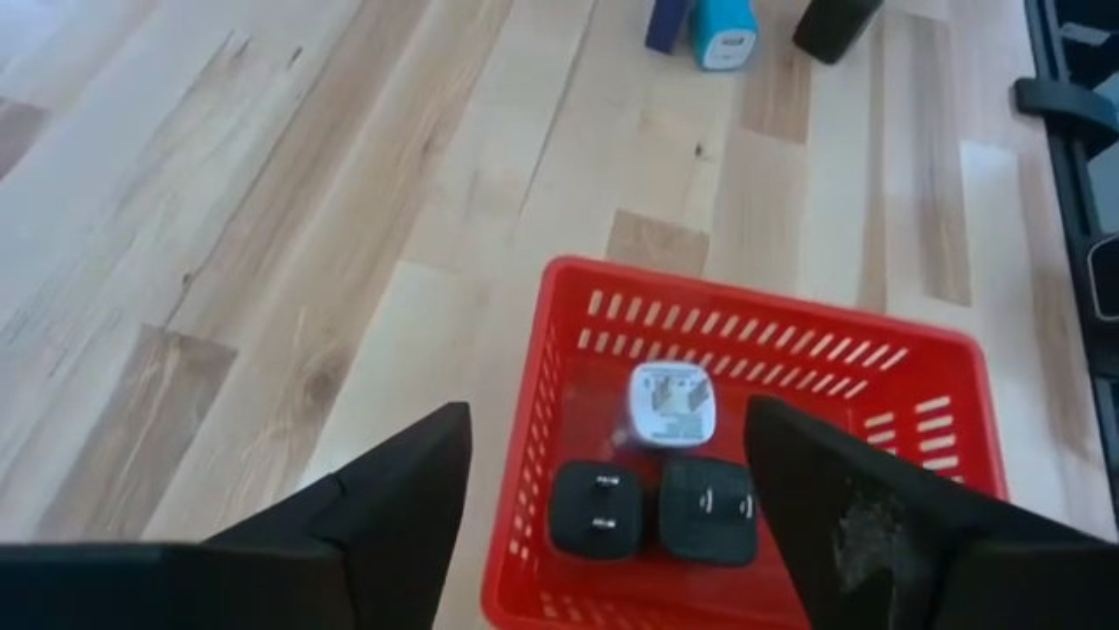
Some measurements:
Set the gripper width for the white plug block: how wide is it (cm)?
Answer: Around 3.1 cm across.
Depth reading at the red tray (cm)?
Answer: Roughly 20.8 cm.
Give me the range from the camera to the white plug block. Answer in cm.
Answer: I'd say 19.4 cm.
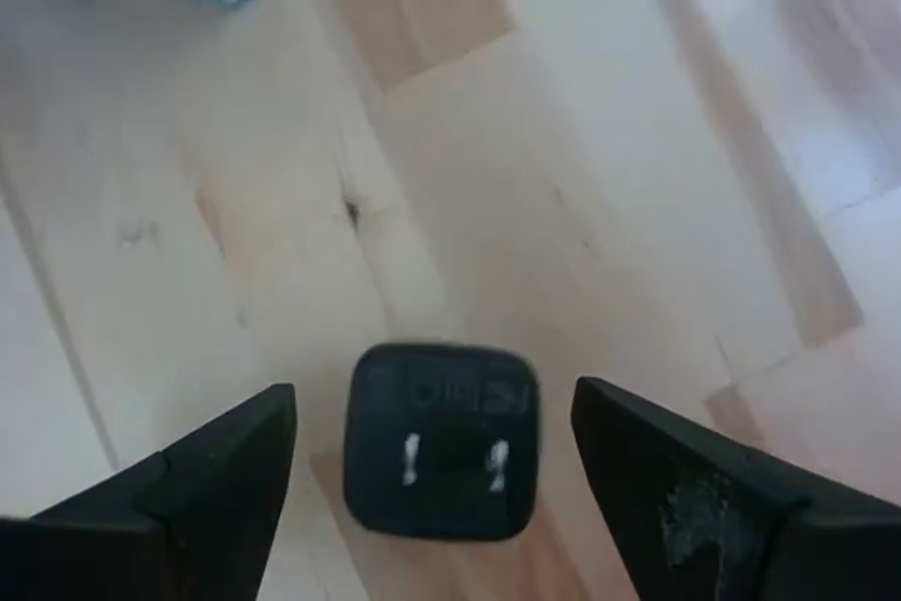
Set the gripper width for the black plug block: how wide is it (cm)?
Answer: Around 3.2 cm across.
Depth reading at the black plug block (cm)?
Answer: Roughly 8.8 cm.
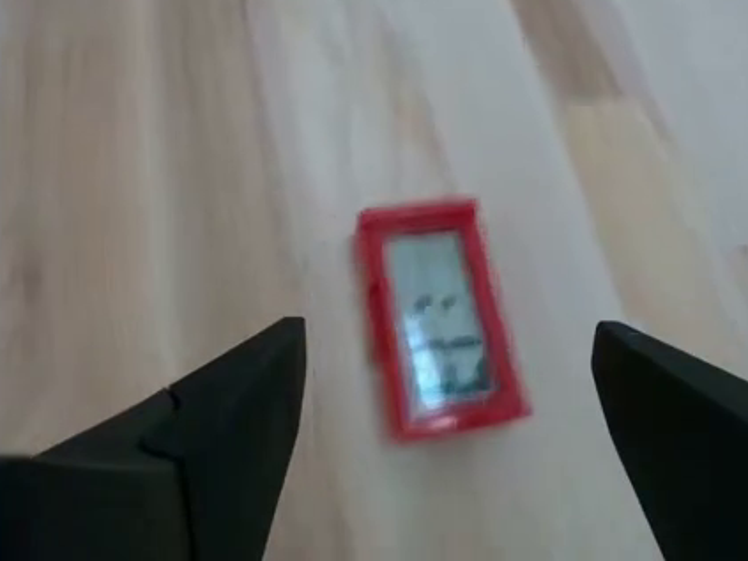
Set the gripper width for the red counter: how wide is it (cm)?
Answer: Around 3.5 cm across.
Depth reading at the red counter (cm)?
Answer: Roughly 15.3 cm.
